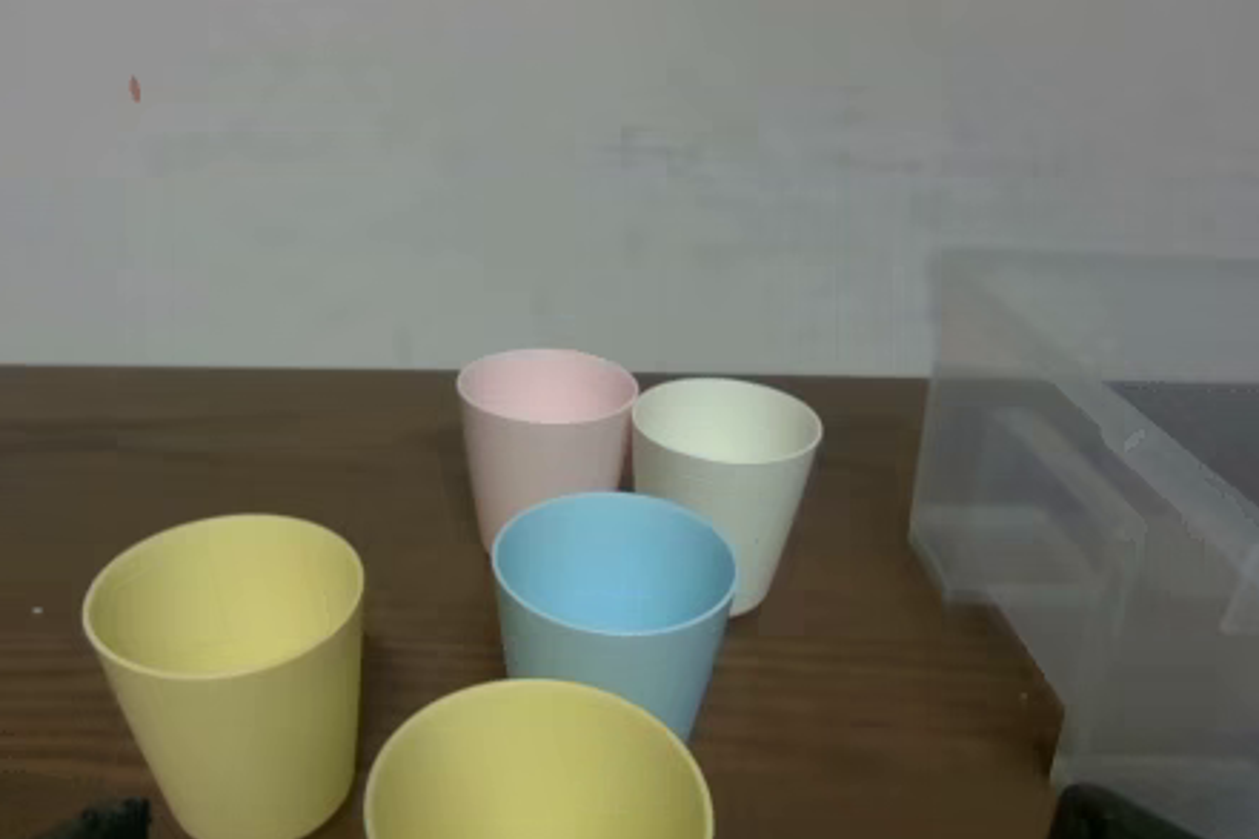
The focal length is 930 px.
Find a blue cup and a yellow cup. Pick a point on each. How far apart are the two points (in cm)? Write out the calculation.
Blue cup: pixel (610, 562), depth: about 32.1 cm
Yellow cup: pixel (221, 605), depth: about 29.4 cm
Gap in the image plane: about 12.5 cm
Depth gap = 32.1 - 29.4 = 2.7 cm
Total distance = sqrt(gap in the image plane^2 + depth gap^2) = sqrt(12.5^2 + 2.7^2) = 12.8 cm
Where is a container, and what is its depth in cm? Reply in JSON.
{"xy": [1200, 496], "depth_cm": 24.3}
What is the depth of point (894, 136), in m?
0.534
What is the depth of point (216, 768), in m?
0.257
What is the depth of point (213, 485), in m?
0.475
